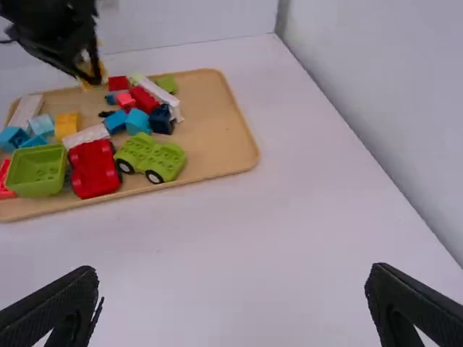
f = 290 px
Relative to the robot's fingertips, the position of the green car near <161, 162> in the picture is higher.
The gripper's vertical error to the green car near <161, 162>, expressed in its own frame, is 0.082 m down.
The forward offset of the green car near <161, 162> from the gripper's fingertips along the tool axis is 0.295 m.
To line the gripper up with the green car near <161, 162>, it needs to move 0.101 m to the left.
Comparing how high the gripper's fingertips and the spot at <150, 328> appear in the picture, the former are higher.
